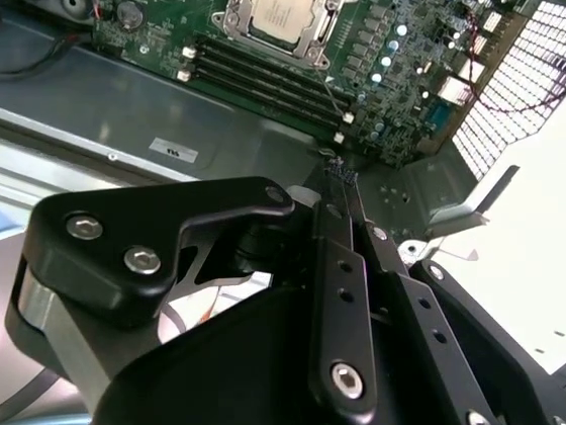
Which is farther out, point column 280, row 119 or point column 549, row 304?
Point column 549, row 304.

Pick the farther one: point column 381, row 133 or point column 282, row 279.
Point column 381, row 133.

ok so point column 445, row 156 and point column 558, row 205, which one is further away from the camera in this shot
Point column 558, row 205.

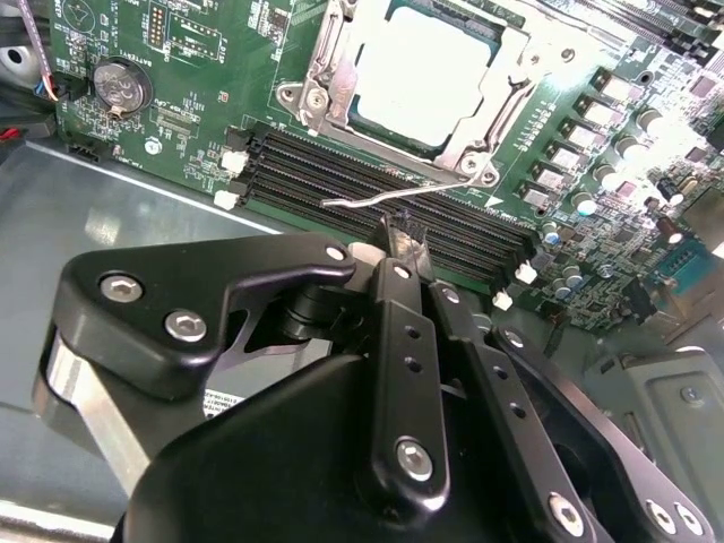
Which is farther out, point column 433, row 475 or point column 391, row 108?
Point column 391, row 108.

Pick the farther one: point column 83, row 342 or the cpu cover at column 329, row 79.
The cpu cover at column 329, row 79.

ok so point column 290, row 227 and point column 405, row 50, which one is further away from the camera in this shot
Point column 290, row 227.

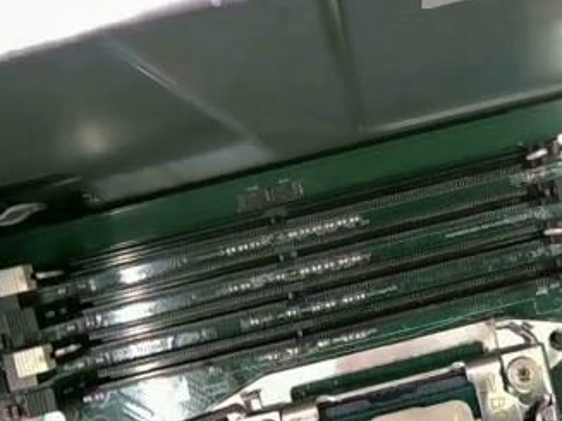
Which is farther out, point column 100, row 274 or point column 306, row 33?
Point column 100, row 274.

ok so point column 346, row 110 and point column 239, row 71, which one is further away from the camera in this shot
Point column 346, row 110.

